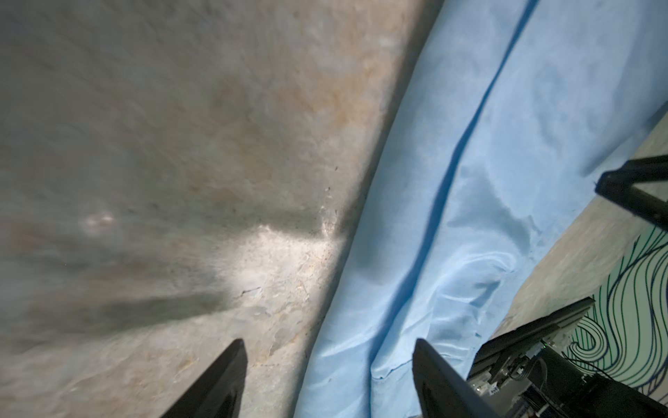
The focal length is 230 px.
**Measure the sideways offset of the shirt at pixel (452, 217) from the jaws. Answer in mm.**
It's 66 mm right.

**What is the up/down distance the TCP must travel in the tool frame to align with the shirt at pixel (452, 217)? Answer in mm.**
Should be 31 mm up.

